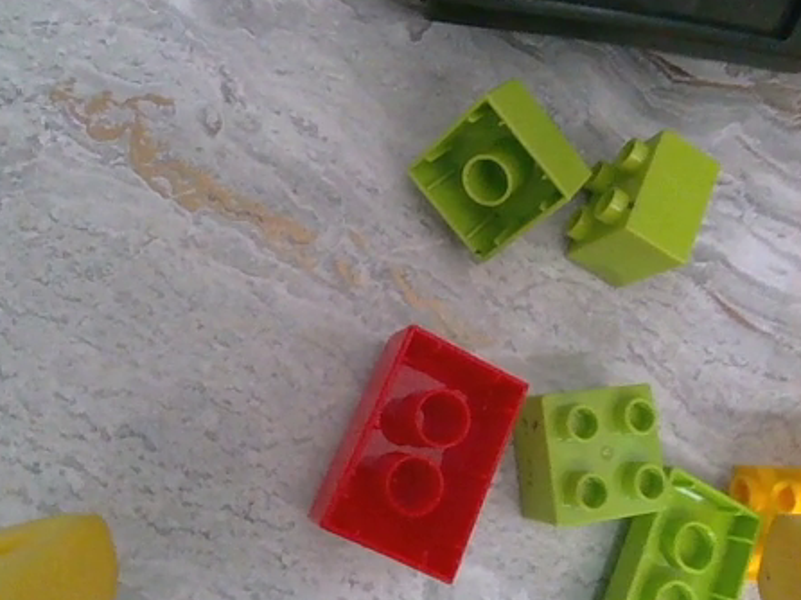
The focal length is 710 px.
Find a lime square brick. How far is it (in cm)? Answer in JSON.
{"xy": [593, 453], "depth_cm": 17.2}
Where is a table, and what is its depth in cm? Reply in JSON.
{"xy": [114, 254], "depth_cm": 16.5}
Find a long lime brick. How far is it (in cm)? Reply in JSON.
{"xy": [667, 591], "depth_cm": 18.3}
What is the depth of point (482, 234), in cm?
18.4
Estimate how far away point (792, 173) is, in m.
0.235
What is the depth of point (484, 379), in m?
0.166
